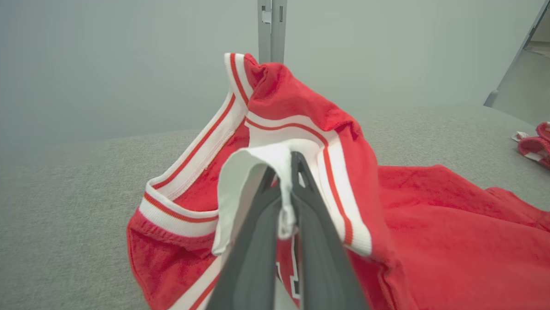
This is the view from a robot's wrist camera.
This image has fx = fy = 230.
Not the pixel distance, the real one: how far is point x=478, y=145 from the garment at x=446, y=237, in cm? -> 22.7 cm
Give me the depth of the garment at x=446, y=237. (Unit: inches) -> 6.9 in
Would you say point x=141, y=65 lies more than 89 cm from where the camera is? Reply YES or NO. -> NO
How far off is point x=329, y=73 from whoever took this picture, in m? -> 0.666 m
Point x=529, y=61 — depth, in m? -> 2.557 m
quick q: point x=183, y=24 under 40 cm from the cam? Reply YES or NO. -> NO
